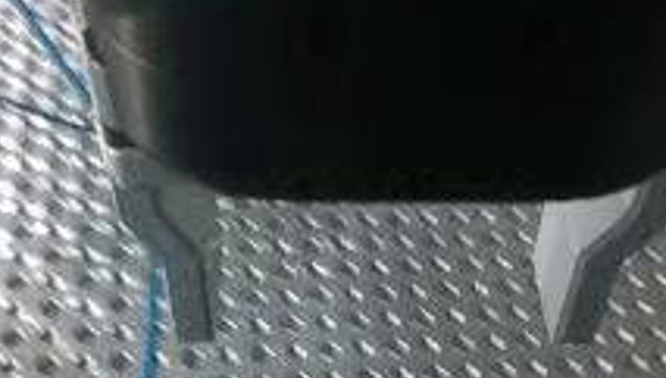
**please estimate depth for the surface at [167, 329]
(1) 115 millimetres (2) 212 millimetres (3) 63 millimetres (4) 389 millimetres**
4

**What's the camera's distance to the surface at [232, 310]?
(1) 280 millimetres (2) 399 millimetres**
2

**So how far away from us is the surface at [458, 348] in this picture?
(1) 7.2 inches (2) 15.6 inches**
2

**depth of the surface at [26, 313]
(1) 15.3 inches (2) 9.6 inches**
1

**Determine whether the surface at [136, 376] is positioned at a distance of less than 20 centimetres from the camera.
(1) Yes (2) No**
2

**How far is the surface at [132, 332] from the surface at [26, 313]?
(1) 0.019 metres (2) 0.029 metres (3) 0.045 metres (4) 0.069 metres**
3

